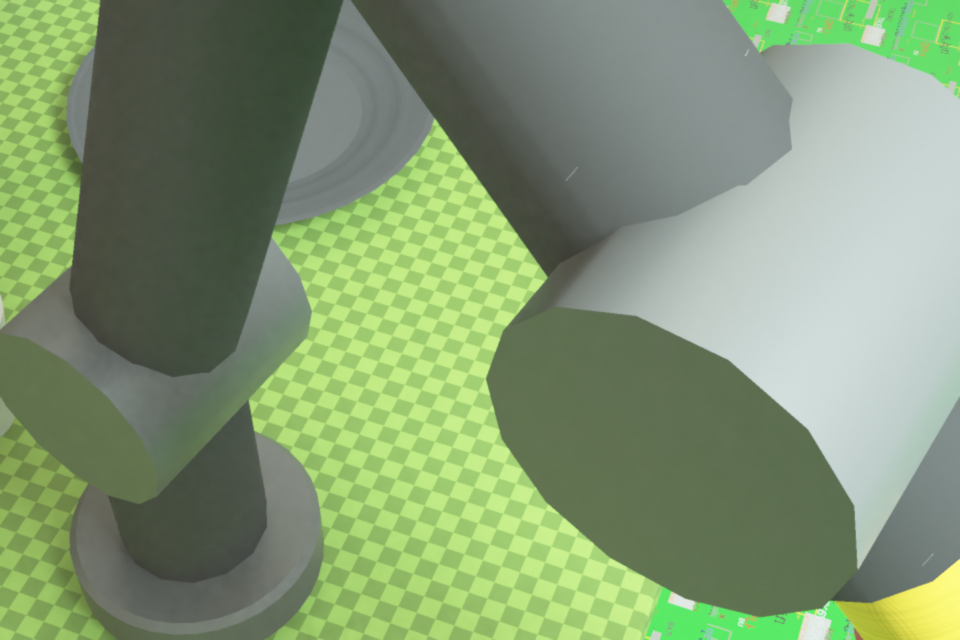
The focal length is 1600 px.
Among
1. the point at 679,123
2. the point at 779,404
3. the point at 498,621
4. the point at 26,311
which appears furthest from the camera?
the point at 498,621

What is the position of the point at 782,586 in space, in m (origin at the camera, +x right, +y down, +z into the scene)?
(0.071, 0.063, 0.377)

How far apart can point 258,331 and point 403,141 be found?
360mm

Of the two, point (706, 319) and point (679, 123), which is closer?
point (706, 319)

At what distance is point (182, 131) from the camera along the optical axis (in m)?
0.518

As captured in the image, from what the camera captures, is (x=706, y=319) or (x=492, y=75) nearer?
(x=706, y=319)

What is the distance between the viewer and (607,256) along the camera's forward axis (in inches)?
14.30

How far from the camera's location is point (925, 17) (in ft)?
8.204

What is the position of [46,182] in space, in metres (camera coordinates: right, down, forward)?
(-0.280, -0.089, 1.035)

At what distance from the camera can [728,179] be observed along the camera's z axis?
36.6 cm

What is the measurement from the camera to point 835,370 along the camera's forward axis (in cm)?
34.2

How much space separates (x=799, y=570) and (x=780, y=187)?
0.290 ft

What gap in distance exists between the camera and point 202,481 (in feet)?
2.439

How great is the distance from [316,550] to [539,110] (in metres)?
0.495

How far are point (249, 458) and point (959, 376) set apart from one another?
452mm

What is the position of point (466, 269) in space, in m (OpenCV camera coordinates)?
(-0.008, -0.031, 0.988)

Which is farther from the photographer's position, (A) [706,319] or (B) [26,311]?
(B) [26,311]

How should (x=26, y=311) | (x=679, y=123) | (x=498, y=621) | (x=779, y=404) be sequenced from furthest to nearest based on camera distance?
(x=498, y=621) > (x=26, y=311) > (x=679, y=123) > (x=779, y=404)

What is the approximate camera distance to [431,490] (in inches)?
34.74

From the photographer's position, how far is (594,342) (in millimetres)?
356

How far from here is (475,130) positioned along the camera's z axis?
1.263 feet

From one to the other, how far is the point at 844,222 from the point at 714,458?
61mm

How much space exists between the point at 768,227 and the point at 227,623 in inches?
19.85
